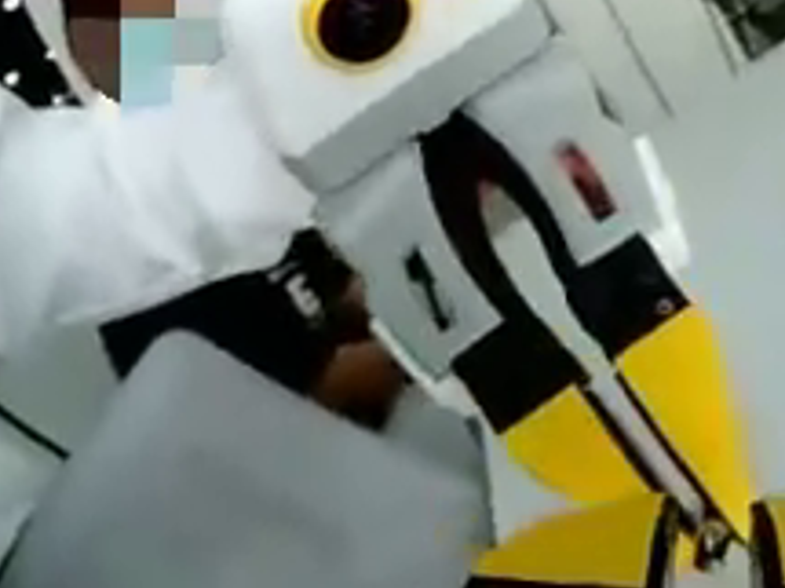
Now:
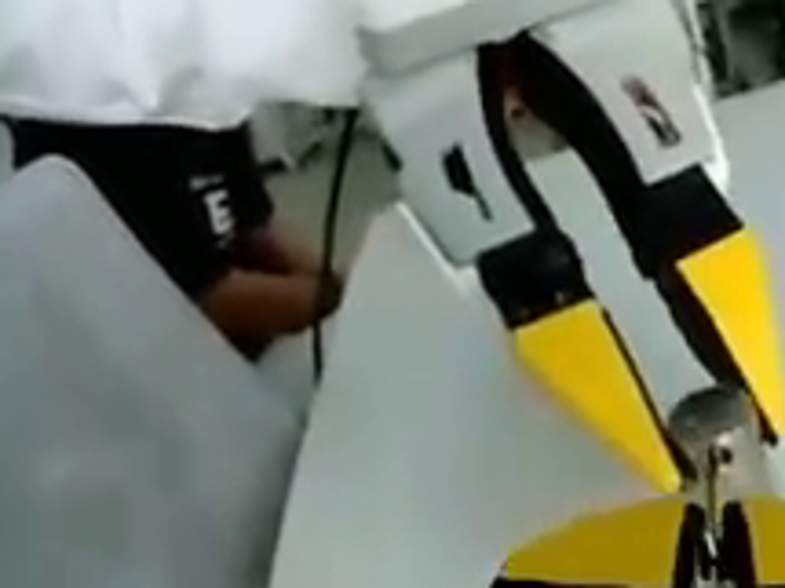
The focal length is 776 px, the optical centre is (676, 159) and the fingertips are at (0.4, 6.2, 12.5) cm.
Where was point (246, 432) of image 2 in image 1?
[415, 509]
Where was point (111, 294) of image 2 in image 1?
[250, 430]
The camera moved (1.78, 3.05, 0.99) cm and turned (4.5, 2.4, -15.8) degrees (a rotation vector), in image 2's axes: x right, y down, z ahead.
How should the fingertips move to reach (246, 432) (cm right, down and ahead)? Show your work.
Match in image 1: (415, 509)
Lens distortion: too large to triangulate
Depth by eye ≈ 27.9 cm
Right of the camera ≈ -18.3 cm
Down from the camera ≈ 11.7 cm
From the fingertips = (right, down, depth) − fingertips = (-18.3, 11.7, 27.9) − (0.4, 6.2, 12.5) = (-18.7, 5.5, 15.4) cm
Between the fingers? no
